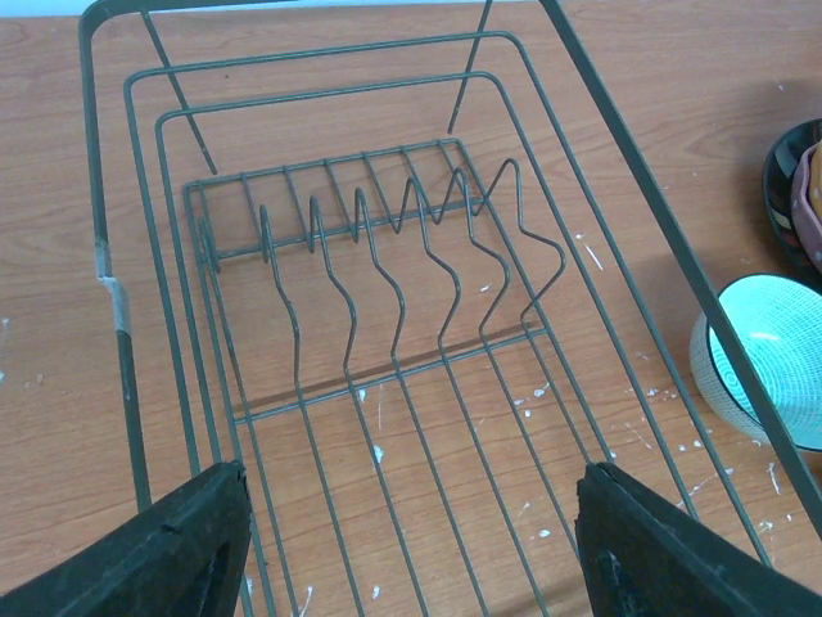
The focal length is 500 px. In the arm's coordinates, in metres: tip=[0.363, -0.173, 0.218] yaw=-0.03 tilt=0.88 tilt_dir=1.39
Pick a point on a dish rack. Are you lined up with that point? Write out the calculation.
Dish rack: at (298, 302)
Spot straight below the gripper: (347, 525)
Gap right in the image ≈ -0.039 m
Gap up in the image ≈ 0.133 m
Image right, in the arm's axes = (cos(yaw), sin(yaw)) = (cos(-0.03), sin(-0.03)) = (1.000, -0.030)
Image up, in the arm's axes = (-sin(yaw), cos(yaw)) = (0.030, 1.000)
Move = gap right × image right + gap up × image up = -0.039 × (1.000, -0.030) + 0.133 × (0.030, 1.000) = (-0.035, 0.134) m
Goal = tip + move = (0.363, -0.173) + (-0.035, 0.134) = (0.328, -0.039) m
Distance to move = √((-0.035)² + 0.134²) = 0.138 m
Lined up (within 0.02 m)? 0.138 ≥ 0.02, so no
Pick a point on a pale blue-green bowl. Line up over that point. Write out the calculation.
Pale blue-green bowl: at (775, 314)
Spot straight below the gripper: (347, 525)
Gap right in the image ≈ 0.278 m
Gap up in the image ≈ 0.132 m
Image right, in the arm's axes = (cos(yaw), sin(yaw)) = (cos(-0.03), sin(-0.03)) = (1.000, -0.030)
Image up, in the arm's axes = (-sin(yaw), cos(yaw)) = (0.030, 1.000)
Move = gap right × image right + gap up × image up = 0.278 × (1.000, -0.030) + 0.132 × (0.030, 1.000) = (0.282, 0.124) m
Goal = tip + move = (0.363, -0.173) + (0.282, 0.124) = (0.645, -0.049) m
Distance to move = √(0.282² + 0.124²) = 0.308 m
Lined up before moving (within 0.02 m)? 0.308 ≥ 0.02, so no
